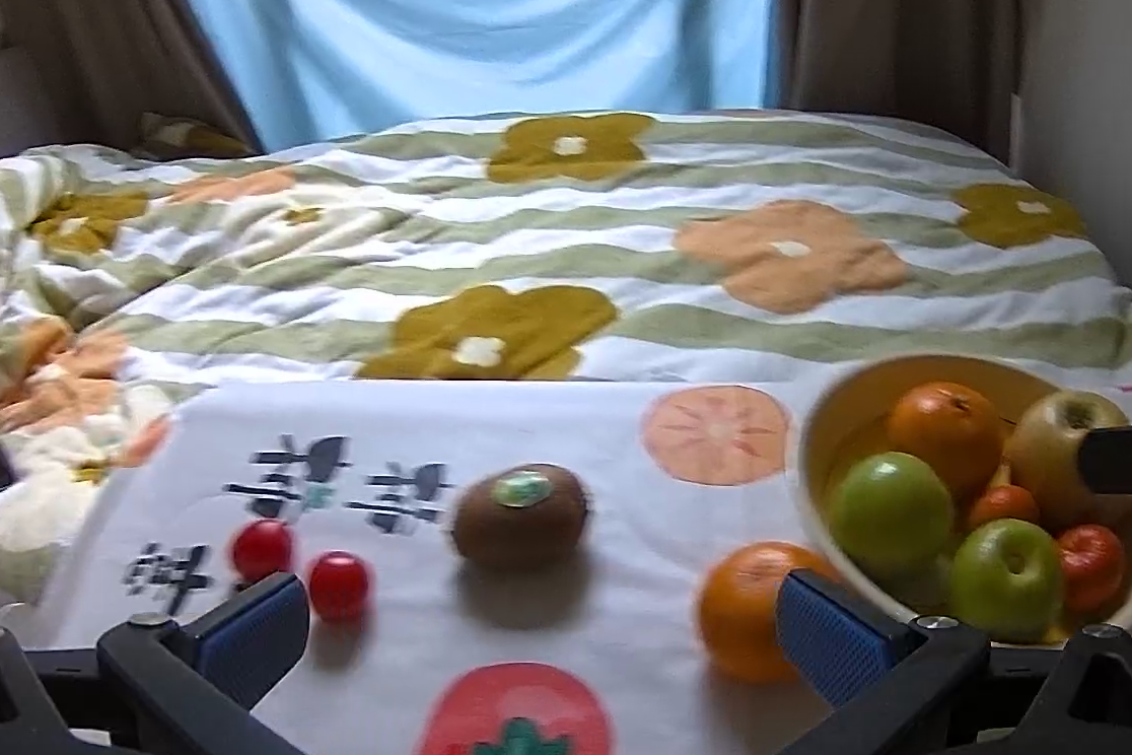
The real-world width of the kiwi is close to 5.9 centimetres.
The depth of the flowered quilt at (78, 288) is 97.1 centimetres.
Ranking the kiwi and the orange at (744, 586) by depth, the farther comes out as the kiwi.
